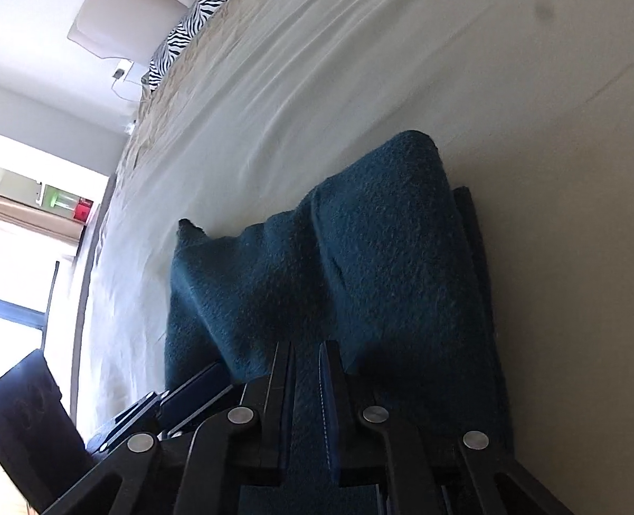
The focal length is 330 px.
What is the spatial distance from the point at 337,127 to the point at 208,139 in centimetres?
25.8

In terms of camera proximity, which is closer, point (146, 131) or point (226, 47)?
point (226, 47)

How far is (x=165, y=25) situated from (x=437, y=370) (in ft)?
5.700

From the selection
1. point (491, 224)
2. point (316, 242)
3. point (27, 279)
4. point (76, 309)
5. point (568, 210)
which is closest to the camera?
point (568, 210)

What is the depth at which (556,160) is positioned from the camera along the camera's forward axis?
0.110m

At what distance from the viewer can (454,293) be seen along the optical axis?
0.113 m

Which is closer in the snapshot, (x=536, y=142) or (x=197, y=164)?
(x=536, y=142)

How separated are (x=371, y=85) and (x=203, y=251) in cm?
17.8

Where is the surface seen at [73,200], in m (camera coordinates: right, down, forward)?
(-1.821, -0.445, 1.932)

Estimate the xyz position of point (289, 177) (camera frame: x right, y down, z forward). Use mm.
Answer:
(-21, -61, 243)

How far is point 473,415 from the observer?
3.88 inches

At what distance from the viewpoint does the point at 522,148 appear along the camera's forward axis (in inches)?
4.87

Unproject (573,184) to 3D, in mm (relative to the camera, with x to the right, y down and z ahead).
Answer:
(108, -31, 104)

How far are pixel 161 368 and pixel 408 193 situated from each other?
317mm

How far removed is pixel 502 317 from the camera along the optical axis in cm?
11.4

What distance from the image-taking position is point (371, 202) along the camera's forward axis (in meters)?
0.143

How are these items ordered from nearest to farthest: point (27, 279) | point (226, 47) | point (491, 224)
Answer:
point (491, 224)
point (226, 47)
point (27, 279)

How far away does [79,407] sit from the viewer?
667 millimetres

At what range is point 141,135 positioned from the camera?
0.957m

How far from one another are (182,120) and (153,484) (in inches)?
26.23

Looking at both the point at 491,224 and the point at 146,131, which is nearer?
the point at 491,224

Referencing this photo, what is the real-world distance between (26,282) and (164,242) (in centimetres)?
247.0

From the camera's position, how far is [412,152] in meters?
0.138
